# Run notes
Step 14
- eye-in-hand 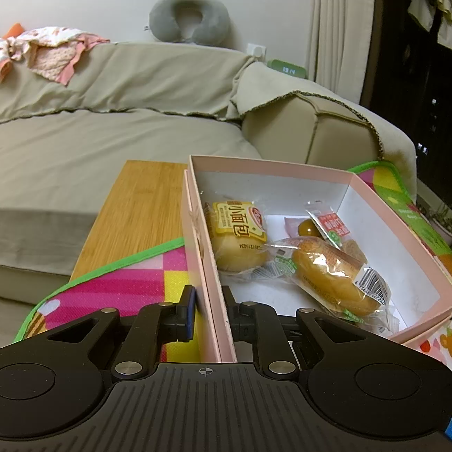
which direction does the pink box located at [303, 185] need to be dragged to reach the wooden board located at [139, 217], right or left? left
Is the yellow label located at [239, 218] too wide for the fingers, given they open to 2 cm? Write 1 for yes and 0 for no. 1
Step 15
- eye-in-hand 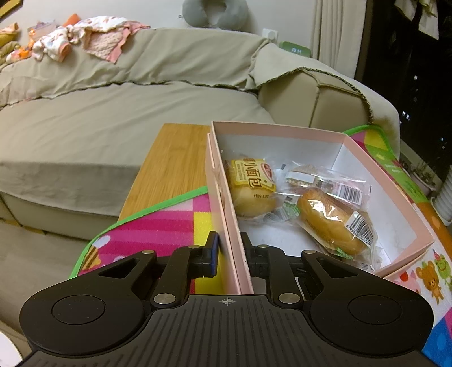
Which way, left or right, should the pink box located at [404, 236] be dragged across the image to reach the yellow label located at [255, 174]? left
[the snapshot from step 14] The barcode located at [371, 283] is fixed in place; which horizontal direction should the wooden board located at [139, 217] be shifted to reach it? right
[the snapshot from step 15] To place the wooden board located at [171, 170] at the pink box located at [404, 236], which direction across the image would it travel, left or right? right
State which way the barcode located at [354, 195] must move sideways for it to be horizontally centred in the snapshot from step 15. left
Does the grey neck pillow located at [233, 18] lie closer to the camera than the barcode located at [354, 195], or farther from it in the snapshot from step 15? farther
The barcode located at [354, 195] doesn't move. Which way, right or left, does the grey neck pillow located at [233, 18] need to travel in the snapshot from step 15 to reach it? right
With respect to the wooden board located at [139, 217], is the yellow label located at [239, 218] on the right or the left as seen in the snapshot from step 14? right
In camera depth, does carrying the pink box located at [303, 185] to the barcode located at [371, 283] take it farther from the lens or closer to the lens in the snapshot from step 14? closer
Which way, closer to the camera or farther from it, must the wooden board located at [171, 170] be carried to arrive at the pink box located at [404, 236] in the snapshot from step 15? closer
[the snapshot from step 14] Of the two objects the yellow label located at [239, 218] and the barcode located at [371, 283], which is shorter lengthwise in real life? barcode
